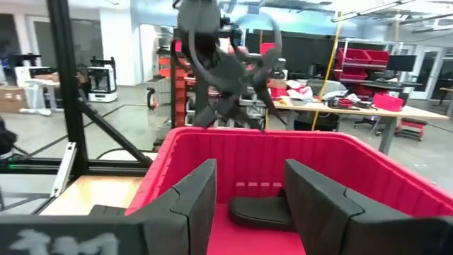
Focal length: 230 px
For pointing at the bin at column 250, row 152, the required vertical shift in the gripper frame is down.
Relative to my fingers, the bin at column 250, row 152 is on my right.
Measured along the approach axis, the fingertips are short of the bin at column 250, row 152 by 39.5 centimeters.
